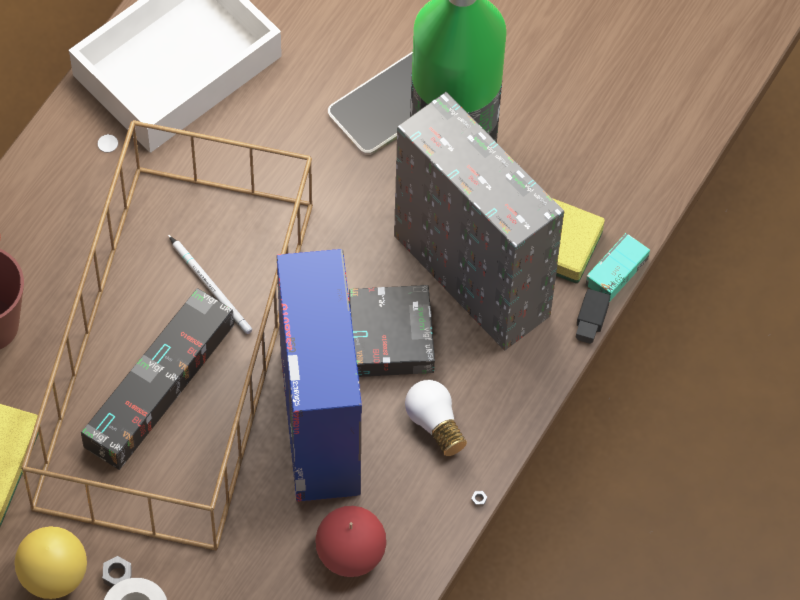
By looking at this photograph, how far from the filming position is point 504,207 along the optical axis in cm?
268.4

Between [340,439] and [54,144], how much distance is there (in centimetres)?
50.6

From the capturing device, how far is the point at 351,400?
2603mm

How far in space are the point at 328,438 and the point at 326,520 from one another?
0.094 metres

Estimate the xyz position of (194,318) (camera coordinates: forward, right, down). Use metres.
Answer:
(2.821, -0.199, 0.018)

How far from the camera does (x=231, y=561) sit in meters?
2.739

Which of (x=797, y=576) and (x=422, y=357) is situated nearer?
(x=422, y=357)

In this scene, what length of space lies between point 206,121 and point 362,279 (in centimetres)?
24.3

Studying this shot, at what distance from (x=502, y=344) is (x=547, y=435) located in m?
0.100

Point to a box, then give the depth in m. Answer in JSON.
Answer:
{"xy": [392, 330], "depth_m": 2.826}

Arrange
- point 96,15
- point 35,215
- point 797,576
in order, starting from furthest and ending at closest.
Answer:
point 96,15 > point 797,576 > point 35,215

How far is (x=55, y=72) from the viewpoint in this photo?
4.033 metres

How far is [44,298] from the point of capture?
286.8 centimetres

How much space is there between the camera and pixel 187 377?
281.4 centimetres

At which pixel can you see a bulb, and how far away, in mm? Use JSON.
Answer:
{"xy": [435, 415], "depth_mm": 2773}

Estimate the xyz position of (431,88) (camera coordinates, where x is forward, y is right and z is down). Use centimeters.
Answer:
(277.2, 3.0, -20.2)

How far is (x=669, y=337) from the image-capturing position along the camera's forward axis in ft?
12.642

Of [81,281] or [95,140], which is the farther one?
[95,140]

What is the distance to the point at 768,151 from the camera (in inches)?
157.18
